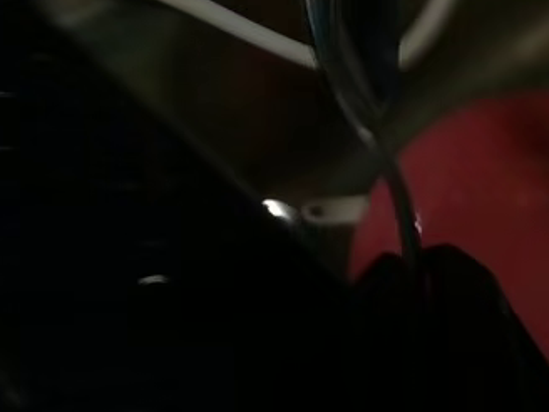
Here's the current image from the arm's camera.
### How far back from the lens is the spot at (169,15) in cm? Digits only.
31.6

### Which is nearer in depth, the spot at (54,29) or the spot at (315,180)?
spot at (54,29)

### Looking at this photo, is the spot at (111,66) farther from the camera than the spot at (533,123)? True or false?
False

